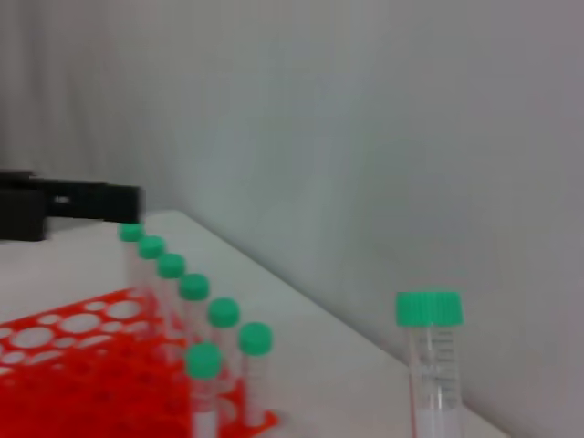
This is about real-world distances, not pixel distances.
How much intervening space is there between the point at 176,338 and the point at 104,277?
6.96 inches

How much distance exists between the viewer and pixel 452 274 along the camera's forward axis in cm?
45.3

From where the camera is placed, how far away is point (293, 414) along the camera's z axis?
42.6 centimetres

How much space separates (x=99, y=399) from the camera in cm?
40.4

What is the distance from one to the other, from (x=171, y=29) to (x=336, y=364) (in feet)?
1.467

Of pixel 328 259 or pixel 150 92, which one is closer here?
pixel 328 259

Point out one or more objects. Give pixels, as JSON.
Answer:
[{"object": "test tube", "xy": [432, 364]}]

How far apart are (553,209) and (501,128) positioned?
0.218ft

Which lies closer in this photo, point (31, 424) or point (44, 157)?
point (31, 424)

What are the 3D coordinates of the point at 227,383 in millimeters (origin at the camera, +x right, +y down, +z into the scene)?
(-48, 112, 379)

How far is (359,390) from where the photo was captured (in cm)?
46.4

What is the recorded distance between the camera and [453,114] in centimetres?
41.7

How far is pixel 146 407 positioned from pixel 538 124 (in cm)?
33.6

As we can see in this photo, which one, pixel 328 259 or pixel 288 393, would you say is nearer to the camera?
pixel 288 393

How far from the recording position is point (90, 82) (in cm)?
88.9

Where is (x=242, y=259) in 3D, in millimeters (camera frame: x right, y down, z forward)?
(-66, 47, 655)

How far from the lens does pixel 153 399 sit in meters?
0.408

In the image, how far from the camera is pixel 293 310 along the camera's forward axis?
564 mm
